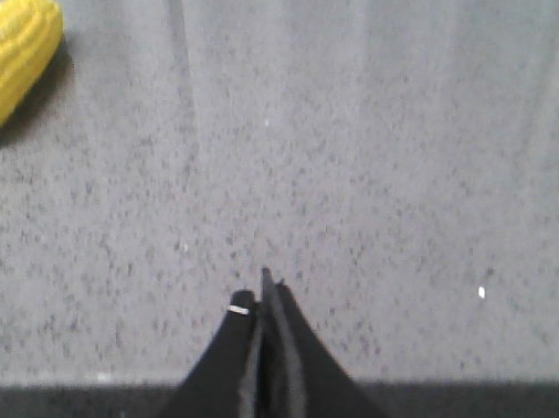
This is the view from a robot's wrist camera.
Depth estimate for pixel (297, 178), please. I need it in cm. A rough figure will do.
I'd say 26 cm.

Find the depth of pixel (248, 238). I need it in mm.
About 221 mm from the camera.

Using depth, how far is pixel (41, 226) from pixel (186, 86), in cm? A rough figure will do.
Approximately 15 cm.

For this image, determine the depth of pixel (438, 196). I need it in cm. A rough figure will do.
Its depth is about 24 cm.

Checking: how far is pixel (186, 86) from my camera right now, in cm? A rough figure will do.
It's 34 cm away.

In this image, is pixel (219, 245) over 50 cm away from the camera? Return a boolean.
False

